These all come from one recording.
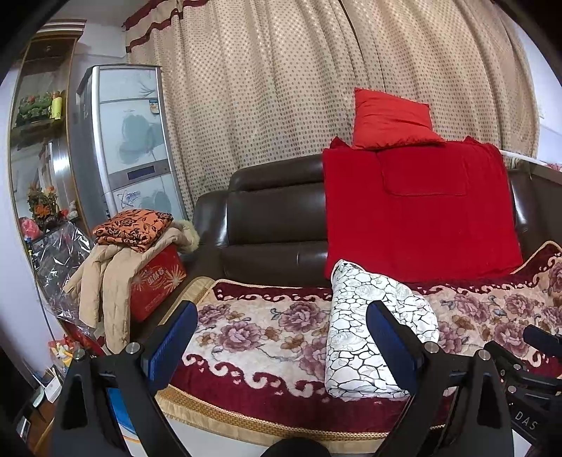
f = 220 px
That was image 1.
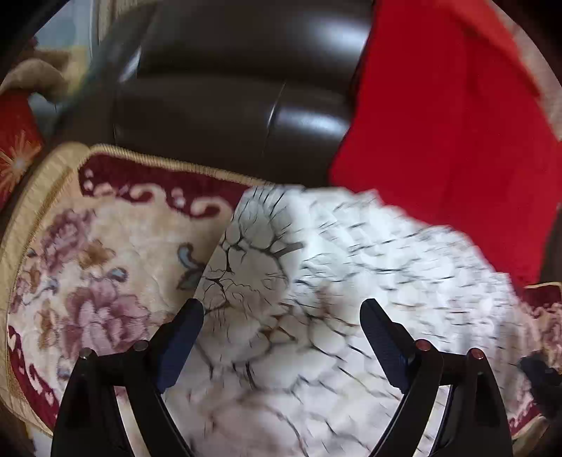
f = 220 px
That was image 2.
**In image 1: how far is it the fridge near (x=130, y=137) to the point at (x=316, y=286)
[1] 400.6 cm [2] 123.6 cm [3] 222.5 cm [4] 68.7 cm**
[2]

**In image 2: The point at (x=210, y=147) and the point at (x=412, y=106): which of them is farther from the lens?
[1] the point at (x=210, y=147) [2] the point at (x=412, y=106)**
[1]

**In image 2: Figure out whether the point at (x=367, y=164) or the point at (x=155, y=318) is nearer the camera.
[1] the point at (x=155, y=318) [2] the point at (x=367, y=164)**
[1]

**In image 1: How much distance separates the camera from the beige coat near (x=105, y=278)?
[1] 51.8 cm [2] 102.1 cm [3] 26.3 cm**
[1]

